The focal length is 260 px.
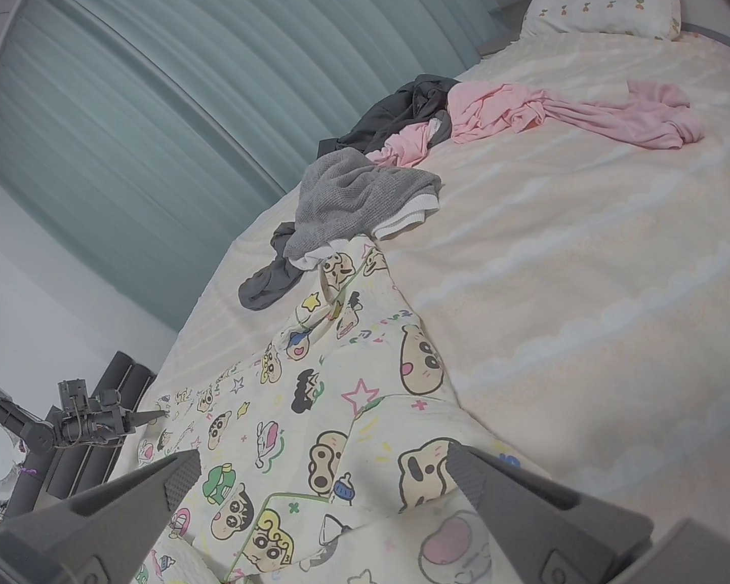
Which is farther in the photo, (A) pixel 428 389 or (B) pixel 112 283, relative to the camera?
(B) pixel 112 283

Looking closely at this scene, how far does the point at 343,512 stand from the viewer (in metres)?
0.118

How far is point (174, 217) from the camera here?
1410 mm

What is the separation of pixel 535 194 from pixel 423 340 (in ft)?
0.582

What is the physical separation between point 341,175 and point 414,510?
1.192 feet

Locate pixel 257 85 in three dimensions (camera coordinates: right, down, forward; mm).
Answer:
(-476, -1042, 1052)

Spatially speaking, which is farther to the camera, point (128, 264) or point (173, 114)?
point (128, 264)

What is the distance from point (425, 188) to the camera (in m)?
0.322

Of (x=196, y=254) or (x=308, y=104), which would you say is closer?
(x=308, y=104)

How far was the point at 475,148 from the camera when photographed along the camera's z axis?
1.190ft

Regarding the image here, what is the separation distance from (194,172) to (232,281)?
3.531 feet

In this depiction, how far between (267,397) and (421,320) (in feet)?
0.580

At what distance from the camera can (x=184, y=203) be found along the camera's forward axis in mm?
1373

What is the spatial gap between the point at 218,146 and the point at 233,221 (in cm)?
46.7

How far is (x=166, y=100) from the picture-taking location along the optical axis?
3.230 feet

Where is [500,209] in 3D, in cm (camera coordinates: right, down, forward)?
(13.0, -7.9, 23.9)

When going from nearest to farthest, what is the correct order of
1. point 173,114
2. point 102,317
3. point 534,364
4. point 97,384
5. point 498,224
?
point 534,364
point 498,224
point 173,114
point 97,384
point 102,317

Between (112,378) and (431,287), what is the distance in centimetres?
230.5

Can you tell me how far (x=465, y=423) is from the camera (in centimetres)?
12.1

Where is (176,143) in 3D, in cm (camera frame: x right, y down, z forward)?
(-100.8, -87.7, 114.3)

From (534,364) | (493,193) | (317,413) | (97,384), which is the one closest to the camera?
(534,364)

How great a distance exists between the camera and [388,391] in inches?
6.27

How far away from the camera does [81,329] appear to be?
4.073ft
